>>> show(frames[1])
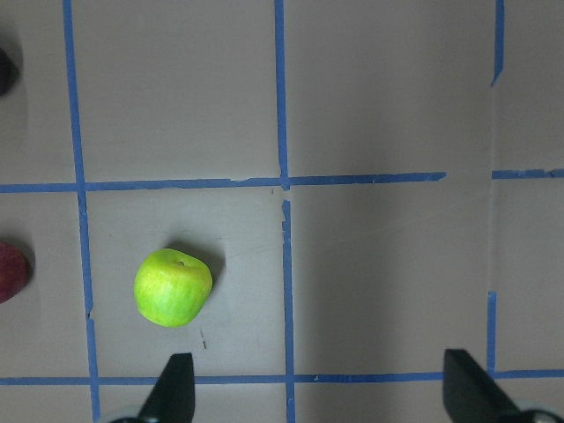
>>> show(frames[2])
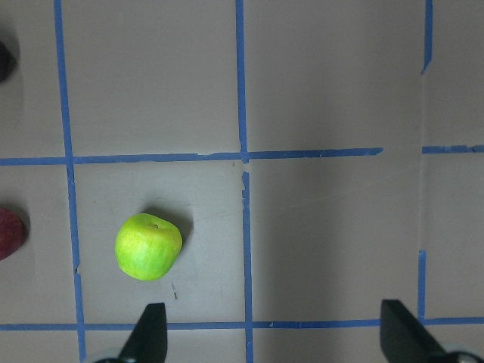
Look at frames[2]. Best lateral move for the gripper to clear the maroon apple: right.
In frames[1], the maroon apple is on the left.
